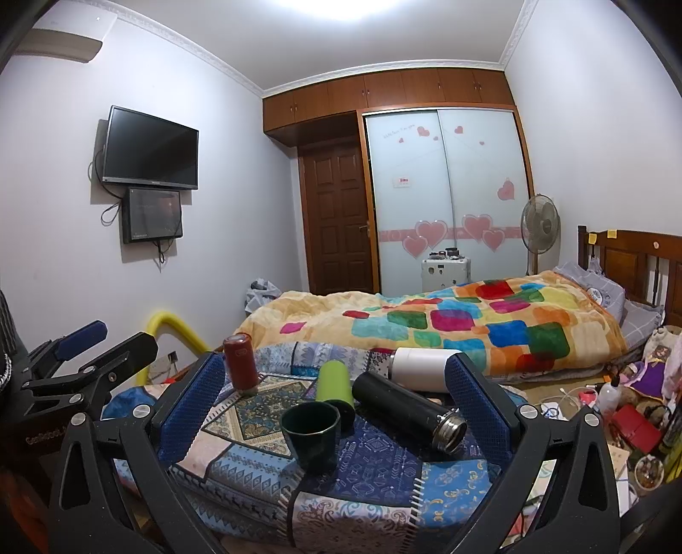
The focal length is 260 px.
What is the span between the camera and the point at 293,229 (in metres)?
3.069

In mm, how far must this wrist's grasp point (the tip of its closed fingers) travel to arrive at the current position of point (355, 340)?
659

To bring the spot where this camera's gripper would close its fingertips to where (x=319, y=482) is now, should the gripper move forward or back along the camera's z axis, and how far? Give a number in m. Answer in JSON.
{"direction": "forward", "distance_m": 0.135}

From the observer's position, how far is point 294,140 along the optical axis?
2742 millimetres

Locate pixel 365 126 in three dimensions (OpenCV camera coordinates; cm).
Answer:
(29.1, -144.8, 212.4)

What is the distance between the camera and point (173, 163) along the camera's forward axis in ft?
4.120

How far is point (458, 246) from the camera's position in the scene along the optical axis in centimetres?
208.4

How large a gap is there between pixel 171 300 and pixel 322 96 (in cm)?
226.7

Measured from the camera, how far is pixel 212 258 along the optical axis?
1.751 m

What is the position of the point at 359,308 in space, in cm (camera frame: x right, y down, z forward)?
(10.9, 10.6, 108.5)

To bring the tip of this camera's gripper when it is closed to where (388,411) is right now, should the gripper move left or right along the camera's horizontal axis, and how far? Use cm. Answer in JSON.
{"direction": "right", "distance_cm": 8.1}

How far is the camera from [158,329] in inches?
49.16

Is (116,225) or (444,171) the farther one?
(444,171)

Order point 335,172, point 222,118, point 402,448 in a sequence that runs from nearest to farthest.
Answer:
point 402,448
point 222,118
point 335,172

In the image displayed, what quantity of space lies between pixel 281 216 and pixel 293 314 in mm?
1987

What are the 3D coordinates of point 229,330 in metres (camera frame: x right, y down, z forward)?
(-0.796, 0.359, 1.881)

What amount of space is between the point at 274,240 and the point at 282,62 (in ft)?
5.934

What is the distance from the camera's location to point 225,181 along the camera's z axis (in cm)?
186.9

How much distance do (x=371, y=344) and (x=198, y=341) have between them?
48.79 inches

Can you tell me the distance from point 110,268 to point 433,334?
1464mm

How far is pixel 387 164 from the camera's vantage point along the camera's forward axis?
2.153 m

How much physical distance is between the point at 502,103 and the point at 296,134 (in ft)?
7.168

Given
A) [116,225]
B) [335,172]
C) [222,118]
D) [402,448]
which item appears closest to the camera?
[402,448]

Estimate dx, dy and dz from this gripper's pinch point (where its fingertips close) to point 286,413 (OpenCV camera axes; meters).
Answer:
(-0.060, 0.127, 0.170)

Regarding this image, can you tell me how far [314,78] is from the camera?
209.2 centimetres

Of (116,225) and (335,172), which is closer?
(116,225)
